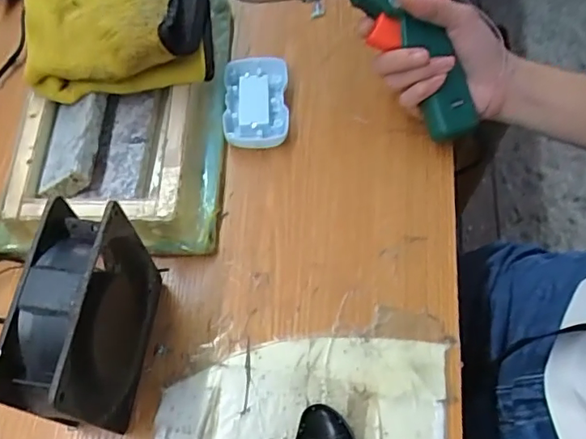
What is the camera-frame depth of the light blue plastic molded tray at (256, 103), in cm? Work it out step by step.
Edge pixels: (256, 57), (256, 149)
Actual size across the line of sight ≈ 8.0 cm
Size in the image = 149 - 57 = 92 px
Focal length ≈ 530 px
Distance from the camera = focal length · actual size / size in the image = 530 · 8.0 / 92 = 46.1 cm
